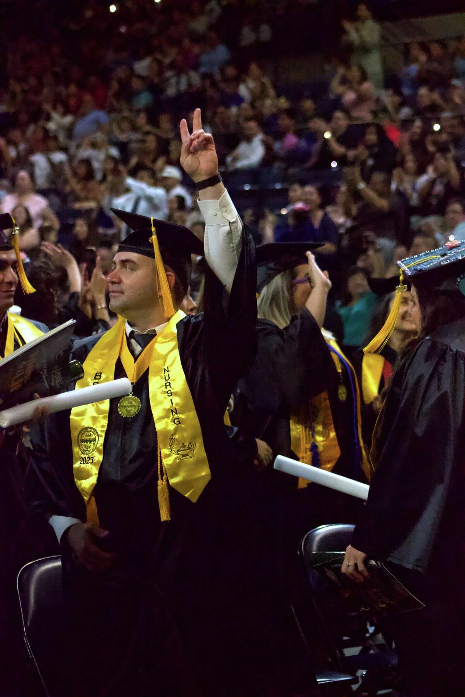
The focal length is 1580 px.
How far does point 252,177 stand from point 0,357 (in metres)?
12.3

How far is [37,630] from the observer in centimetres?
496

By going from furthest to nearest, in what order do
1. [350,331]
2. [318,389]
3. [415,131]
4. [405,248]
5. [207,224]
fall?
[415,131], [405,248], [350,331], [318,389], [207,224]

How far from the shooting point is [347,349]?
27.9ft

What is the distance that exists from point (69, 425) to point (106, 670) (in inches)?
31.1

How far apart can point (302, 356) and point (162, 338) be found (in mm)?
1366

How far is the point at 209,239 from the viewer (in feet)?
15.0

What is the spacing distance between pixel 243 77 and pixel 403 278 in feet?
56.2

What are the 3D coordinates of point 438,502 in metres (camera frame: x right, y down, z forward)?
(0.54, 0.40, 4.12)

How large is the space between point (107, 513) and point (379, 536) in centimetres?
106

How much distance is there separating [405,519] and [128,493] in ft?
3.39

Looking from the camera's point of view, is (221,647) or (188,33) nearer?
(221,647)

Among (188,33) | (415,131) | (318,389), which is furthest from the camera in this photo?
(188,33)

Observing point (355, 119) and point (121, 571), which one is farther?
point (355, 119)

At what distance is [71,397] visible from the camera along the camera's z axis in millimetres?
4324

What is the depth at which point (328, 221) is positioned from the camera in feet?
43.1

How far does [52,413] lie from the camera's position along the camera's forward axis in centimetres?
498

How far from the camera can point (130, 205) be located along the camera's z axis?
53.1ft

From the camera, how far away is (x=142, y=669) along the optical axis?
16.2 ft

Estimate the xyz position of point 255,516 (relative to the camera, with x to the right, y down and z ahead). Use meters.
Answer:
(0.07, 0.54, 5.11)

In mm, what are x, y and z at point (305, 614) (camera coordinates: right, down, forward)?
(291, 1060, 6285)

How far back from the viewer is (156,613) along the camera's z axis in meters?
4.90

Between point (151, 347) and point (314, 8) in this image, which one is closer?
point (151, 347)
